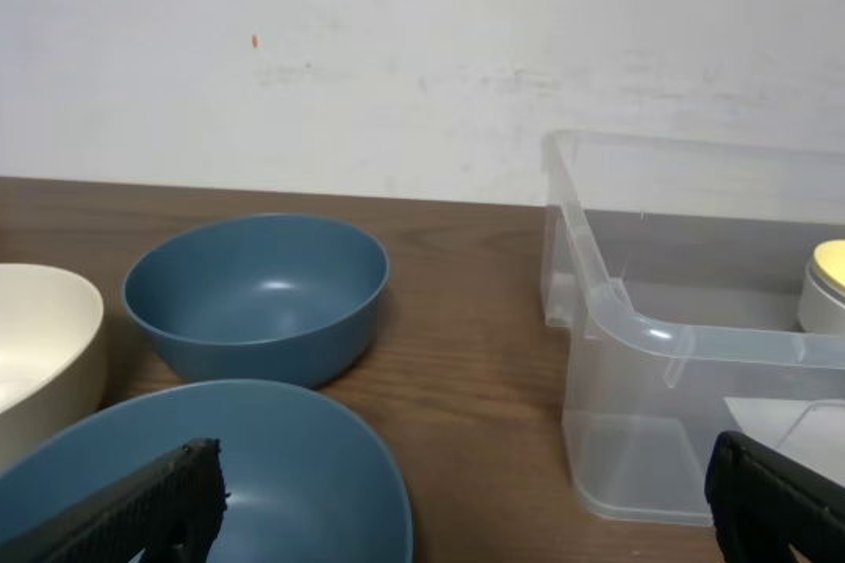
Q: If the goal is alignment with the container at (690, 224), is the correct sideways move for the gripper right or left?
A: Right.
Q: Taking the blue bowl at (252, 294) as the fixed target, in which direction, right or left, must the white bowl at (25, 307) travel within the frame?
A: Right.
